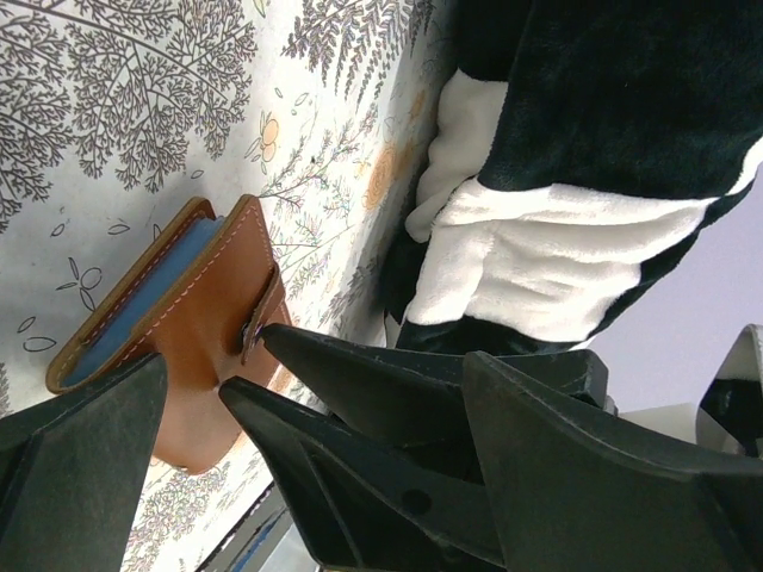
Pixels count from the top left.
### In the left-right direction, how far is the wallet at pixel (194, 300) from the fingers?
Something like 35 mm left.

